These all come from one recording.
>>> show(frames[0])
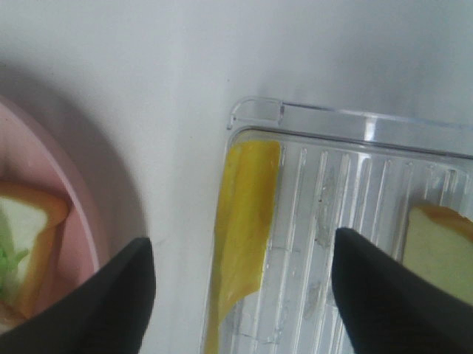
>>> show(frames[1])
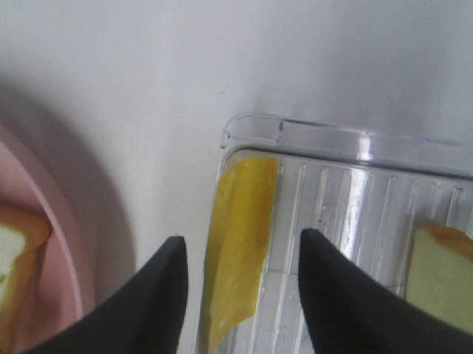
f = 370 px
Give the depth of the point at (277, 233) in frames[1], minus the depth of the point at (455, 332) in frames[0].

12.1 cm.

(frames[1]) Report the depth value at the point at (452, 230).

17.3 cm.

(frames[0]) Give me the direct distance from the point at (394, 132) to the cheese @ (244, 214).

8.8 cm.

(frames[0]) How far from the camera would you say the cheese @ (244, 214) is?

18.6 cm.

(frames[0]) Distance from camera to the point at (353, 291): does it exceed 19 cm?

No.

